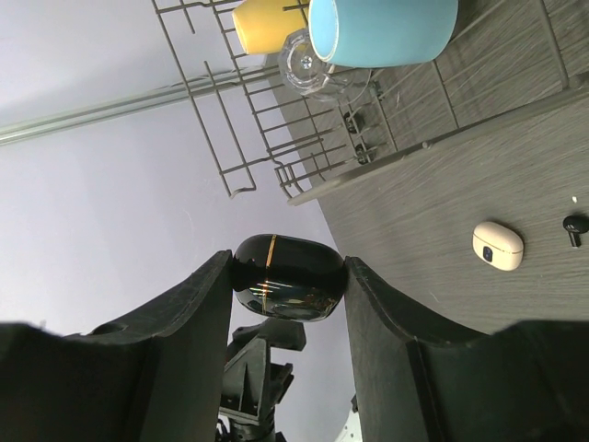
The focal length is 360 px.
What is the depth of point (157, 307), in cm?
8.9
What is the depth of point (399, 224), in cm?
56.0
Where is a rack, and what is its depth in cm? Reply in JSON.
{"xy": [356, 146], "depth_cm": 55.0}
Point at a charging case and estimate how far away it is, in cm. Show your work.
Location: (498, 244)
Edge pixels: (488, 264), (506, 227)
Size in pixels = √((506 - 488)² + (264 - 227)²) = 41 px
Actual size ≈ 4.4 cm
Distance from the camera = focal length · actual size / size in pixels = 360 · 4.4 / 41 = 38.6 cm
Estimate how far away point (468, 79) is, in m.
0.351
